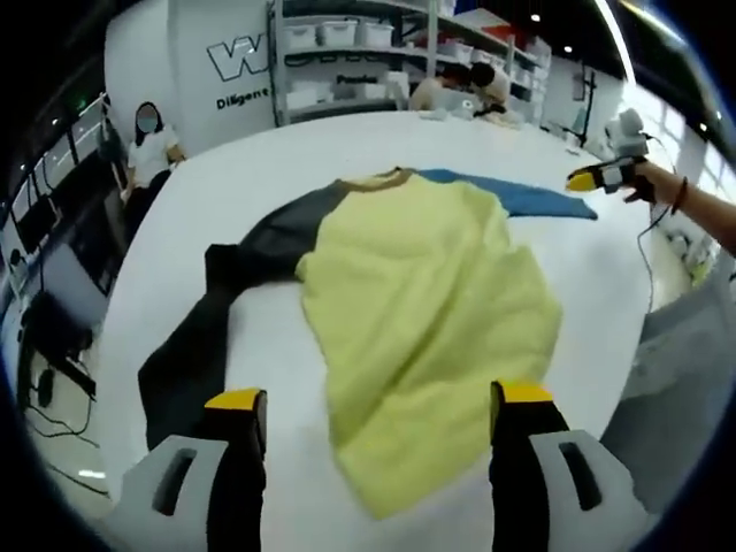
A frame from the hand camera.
### Depth to the white counter @ x=289, y=150, please.
55.5 centimetres

### Tell me: the surface at x=361, y=83 or the surface at x=347, y=390, which is nearer the camera?
the surface at x=347, y=390

### In three-dimensional space, how far apart are the white counter @ x=289, y=150 and the surface at x=361, y=83?
245.3 centimetres

### Identify the one closer to the camera: the surface at x=396, y=265 or the dark grey sleeve @ x=196, y=345.
the dark grey sleeve @ x=196, y=345

### I'd like the distance from the camera to the surface at x=238, y=162.
52.8 centimetres

### Is the surface at x=215, y=167 in front of the surface at x=166, y=219, as seen from the camera? Yes or no?
no

